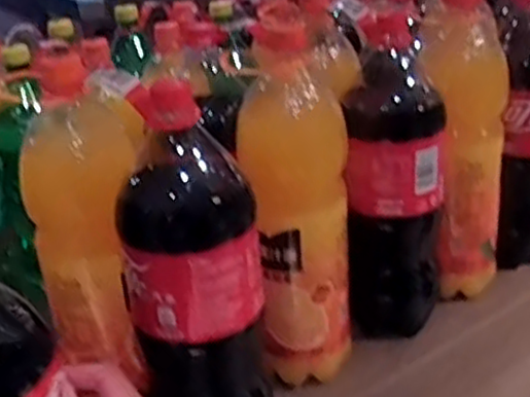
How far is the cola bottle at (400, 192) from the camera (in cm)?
76.2
